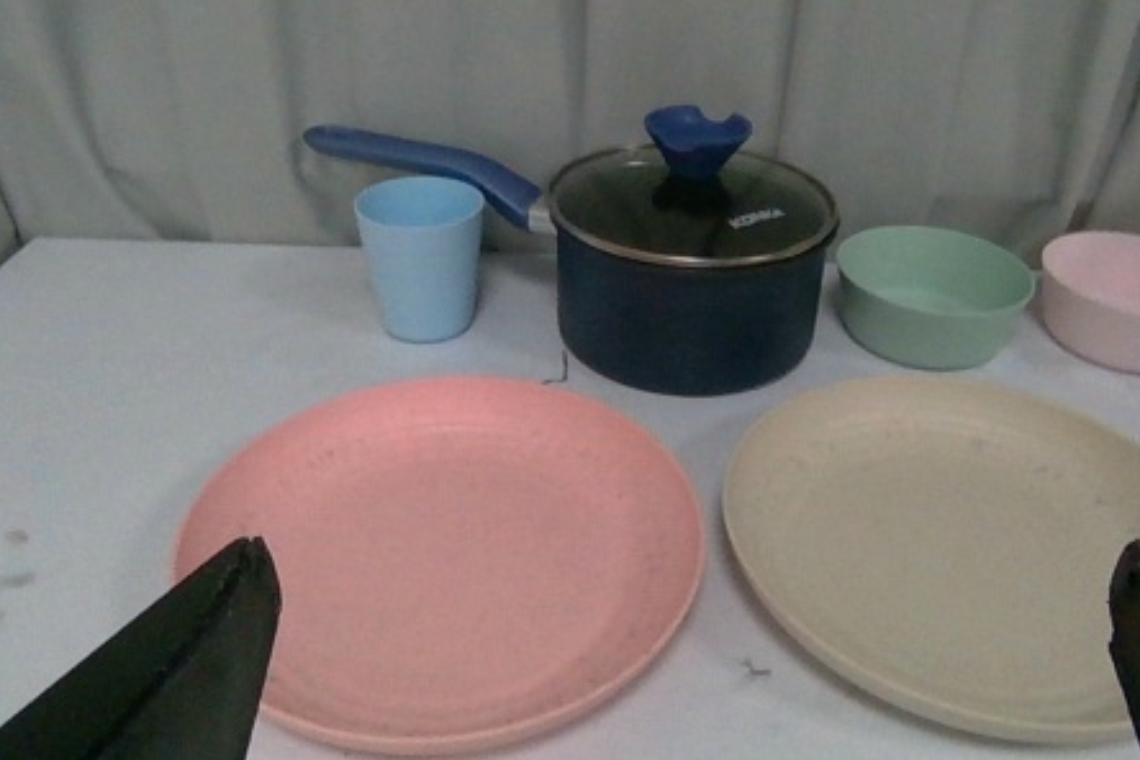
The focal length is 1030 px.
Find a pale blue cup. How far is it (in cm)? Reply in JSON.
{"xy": [417, 222], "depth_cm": 63.5}
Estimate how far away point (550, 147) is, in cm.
66.8
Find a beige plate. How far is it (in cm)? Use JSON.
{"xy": [930, 530], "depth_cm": 48.1}
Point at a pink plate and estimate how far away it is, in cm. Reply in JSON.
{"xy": [486, 543], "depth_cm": 46.9}
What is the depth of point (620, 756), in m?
0.378
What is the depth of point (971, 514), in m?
0.490
